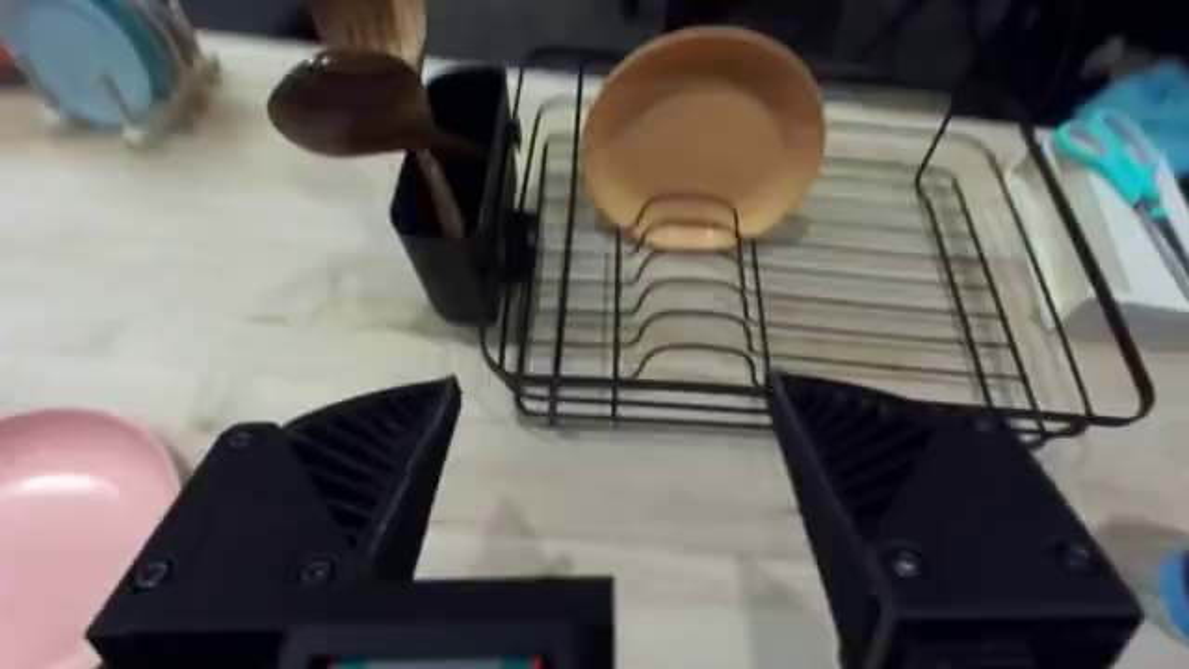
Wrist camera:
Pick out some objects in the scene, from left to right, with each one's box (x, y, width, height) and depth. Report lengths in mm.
pink plate: [0, 409, 180, 260]; 412 mm
blue plate: [0, 0, 173, 126]; 518 mm
blue plate: [89, 0, 89, 100]; 526 mm
brown wooden spoon: [268, 50, 211, 188]; 299 mm
black utensil holder: [390, 67, 126, 258]; 411 mm
black wire dish rack: [479, 48, 675, 396]; 561 mm
orange plate: [581, 26, 244, 225]; 506 mm
white box: [1005, 132, 184, 216]; 503 mm
teal scissors: [1055, 110, 134, 189]; 580 mm

